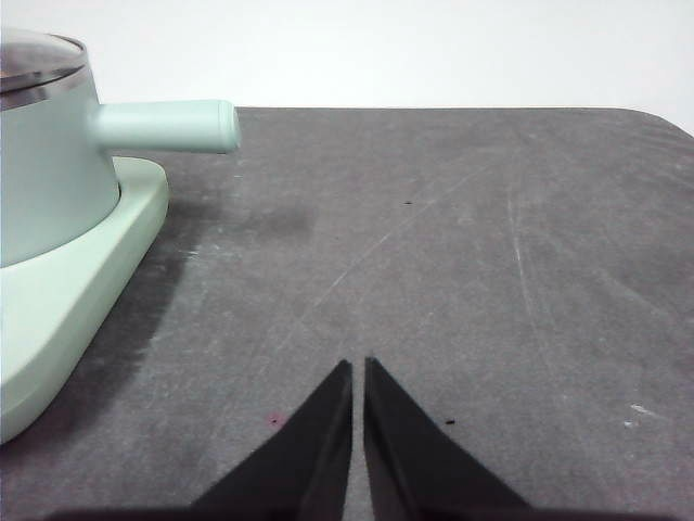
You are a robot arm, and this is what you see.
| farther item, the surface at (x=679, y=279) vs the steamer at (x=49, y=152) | the surface at (x=679, y=279) |
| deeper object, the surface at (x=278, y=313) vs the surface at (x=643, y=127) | the surface at (x=643, y=127) |
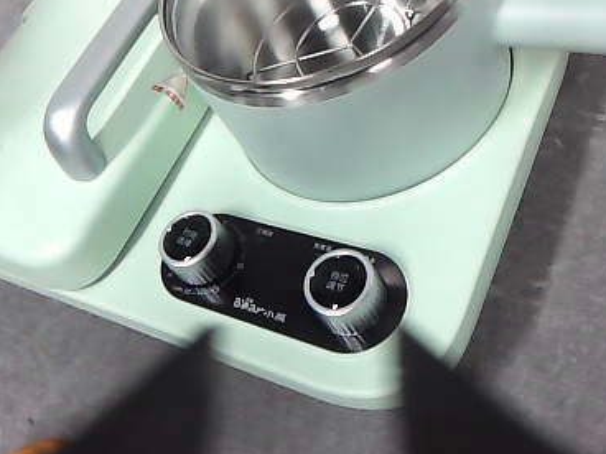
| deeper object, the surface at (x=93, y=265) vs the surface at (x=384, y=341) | the surface at (x=93, y=265) |
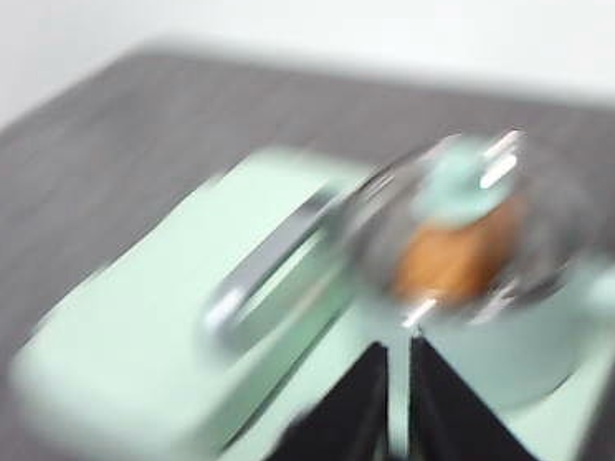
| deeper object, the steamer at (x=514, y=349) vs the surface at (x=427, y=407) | the steamer at (x=514, y=349) |
